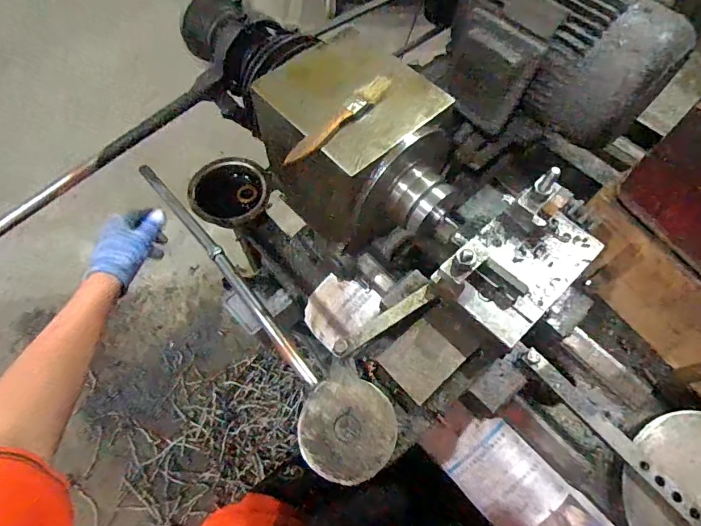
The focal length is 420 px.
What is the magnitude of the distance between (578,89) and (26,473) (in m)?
0.72

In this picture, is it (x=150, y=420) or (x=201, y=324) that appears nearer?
(x=150, y=420)

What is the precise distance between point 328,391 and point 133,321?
4.064 feet

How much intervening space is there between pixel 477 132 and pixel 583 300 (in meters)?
0.32

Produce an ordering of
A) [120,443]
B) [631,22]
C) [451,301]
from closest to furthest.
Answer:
[451,301], [631,22], [120,443]

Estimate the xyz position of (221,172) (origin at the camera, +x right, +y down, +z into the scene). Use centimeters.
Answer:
(-21.6, -15.2, 70.0)

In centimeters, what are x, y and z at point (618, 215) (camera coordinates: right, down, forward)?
(35.2, -6.3, 54.7)

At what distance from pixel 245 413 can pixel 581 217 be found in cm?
104.2

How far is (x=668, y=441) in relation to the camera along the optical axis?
1.446ft

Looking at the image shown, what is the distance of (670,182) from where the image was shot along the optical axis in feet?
1.56

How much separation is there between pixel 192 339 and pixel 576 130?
1.23 m

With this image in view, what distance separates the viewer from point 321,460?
411mm

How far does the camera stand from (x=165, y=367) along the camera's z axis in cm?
131.8

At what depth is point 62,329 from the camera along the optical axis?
440 mm

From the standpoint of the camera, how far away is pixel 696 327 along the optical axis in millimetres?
541

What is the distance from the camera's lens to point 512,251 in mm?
482

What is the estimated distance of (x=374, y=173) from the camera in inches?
16.73

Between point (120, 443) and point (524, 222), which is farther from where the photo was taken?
point (120, 443)

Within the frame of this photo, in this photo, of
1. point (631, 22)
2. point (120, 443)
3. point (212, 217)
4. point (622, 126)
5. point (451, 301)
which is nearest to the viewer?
point (451, 301)

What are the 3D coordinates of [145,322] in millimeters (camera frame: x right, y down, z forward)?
(-722, 209, 1466)

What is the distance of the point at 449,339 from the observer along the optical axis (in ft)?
1.56

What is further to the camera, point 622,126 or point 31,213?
point 622,126

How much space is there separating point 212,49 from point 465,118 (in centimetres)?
40.0
